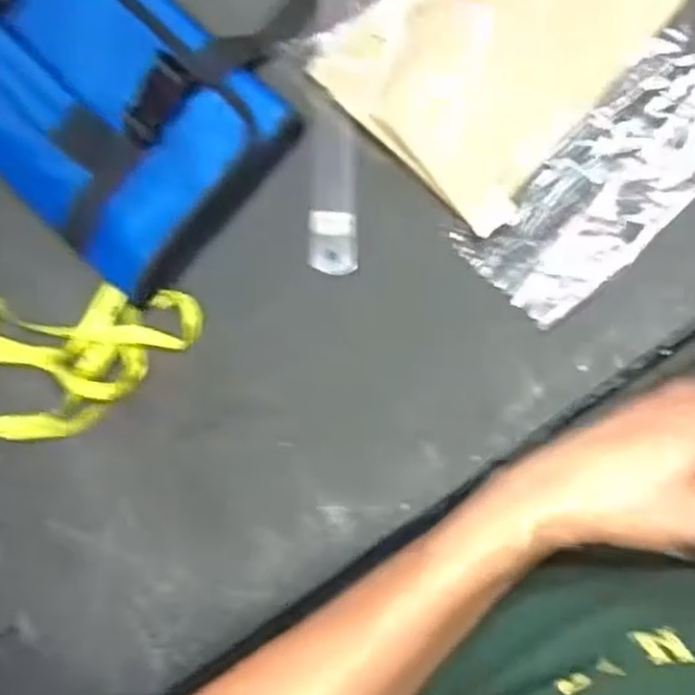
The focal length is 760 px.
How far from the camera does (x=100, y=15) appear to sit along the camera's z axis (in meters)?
0.610

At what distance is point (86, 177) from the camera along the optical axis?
0.609 meters

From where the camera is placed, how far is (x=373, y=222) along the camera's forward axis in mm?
562

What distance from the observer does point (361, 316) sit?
22.20 inches

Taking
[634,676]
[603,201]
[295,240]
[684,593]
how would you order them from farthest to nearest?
[295,240] > [603,201] > [684,593] > [634,676]

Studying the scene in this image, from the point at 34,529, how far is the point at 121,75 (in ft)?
1.075

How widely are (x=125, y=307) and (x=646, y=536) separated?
0.441 m

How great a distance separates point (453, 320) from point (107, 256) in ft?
0.821

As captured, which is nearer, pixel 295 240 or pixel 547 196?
pixel 547 196

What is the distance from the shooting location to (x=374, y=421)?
21.68 inches

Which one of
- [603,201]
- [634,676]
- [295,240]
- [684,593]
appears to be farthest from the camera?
[295,240]

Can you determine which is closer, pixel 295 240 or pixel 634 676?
pixel 634 676

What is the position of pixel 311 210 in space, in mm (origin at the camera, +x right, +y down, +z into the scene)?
(-17, -95, 582)

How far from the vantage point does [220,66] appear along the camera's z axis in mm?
576

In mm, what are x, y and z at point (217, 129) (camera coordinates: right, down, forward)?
(-77, -144, 572)

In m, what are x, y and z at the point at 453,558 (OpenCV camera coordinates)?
(0.049, 0.095, 0.332)

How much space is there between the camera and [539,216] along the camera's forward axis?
1.702 ft

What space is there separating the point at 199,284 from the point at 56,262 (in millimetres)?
172

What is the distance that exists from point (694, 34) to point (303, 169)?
28.8cm

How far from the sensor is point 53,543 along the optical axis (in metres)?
0.612

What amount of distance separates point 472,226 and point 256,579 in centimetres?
29.7

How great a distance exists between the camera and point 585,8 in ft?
1.730

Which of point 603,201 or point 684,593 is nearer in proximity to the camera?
point 684,593
